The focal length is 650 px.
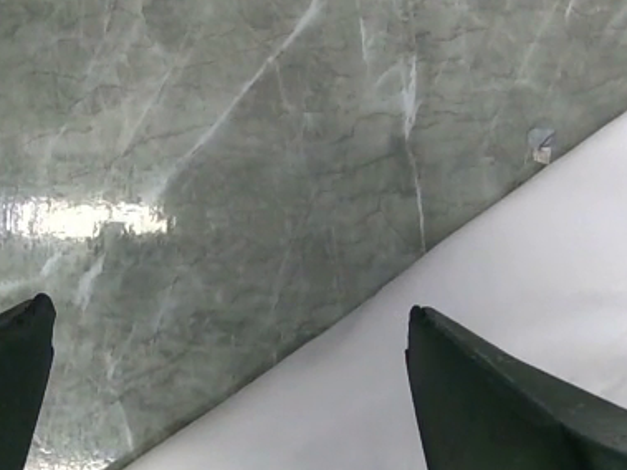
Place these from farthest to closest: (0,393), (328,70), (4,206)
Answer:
(328,70)
(4,206)
(0,393)

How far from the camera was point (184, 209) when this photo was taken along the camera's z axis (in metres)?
0.246

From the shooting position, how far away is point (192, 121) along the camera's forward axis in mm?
246

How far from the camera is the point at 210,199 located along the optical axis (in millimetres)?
248

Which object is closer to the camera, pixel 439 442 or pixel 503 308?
pixel 439 442

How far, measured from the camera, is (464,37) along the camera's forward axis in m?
0.263

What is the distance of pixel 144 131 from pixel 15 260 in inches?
2.73

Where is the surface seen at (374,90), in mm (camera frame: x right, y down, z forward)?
(23, -57, 258)

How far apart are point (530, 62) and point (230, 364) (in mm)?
170

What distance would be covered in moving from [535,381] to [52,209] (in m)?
0.192

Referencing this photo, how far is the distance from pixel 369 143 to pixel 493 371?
0.540ft

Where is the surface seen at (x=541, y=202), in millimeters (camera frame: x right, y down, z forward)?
(92, -13, 272)

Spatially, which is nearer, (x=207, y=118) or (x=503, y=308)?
(x=207, y=118)

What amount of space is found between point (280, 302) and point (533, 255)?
0.105 m

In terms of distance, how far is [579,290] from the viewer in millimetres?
277

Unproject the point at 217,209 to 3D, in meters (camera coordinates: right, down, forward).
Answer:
(-0.037, -0.010, 0.249)

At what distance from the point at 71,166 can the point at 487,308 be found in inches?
6.84

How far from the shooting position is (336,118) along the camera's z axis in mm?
256

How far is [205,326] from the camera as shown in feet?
0.820

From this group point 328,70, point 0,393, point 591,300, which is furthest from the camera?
point 591,300

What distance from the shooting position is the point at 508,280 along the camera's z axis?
27.1 cm

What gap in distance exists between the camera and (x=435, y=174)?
264 mm

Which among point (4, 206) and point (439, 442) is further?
point (4, 206)
